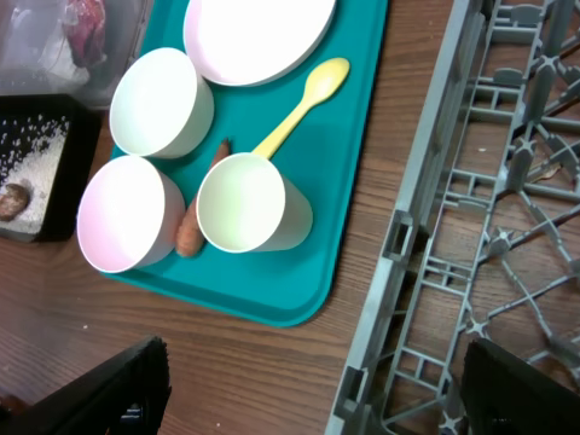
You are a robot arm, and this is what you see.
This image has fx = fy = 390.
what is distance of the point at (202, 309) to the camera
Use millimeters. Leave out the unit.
398
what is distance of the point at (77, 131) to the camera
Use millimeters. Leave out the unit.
492
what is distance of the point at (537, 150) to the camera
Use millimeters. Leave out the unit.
282
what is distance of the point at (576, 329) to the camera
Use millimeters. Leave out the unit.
255
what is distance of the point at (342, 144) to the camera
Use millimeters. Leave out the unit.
359
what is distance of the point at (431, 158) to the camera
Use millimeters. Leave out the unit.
252
